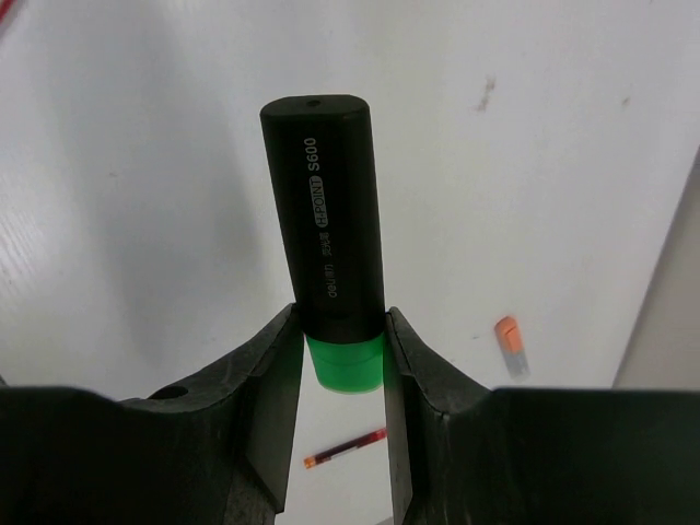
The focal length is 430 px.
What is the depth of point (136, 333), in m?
0.313
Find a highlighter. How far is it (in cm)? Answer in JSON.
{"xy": [317, 136], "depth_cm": 9.2}
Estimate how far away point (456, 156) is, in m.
0.354
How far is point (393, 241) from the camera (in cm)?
36.9
